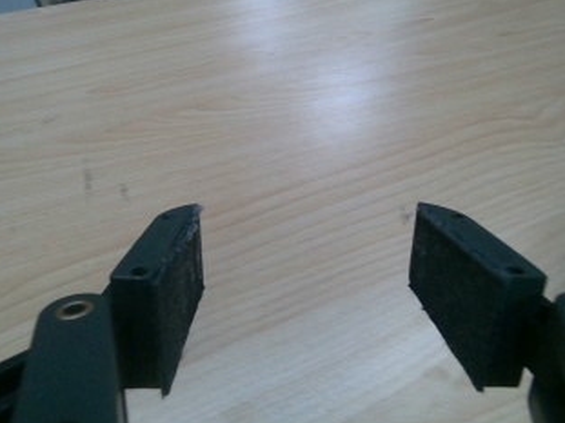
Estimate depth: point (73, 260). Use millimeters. Roughly 205 millimeters.
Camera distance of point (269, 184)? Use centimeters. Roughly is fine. Roughly 24 centimeters.
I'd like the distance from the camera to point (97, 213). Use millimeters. Roughly 225 millimeters.
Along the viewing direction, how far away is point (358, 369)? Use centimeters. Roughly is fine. Roughly 17 centimeters.
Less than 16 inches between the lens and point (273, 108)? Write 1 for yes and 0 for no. 1
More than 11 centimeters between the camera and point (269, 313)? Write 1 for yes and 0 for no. 1
